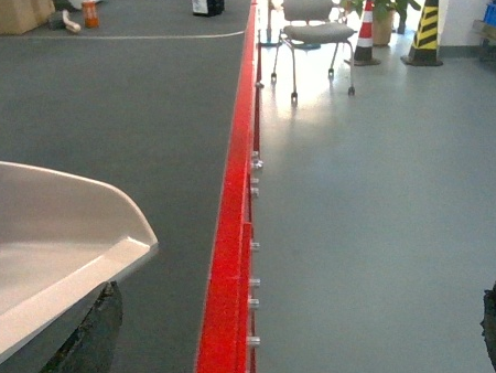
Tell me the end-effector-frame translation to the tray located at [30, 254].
14.3 cm to the left, 8.6 cm down, 12.4 cm forward.

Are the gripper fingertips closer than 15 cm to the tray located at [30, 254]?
No.

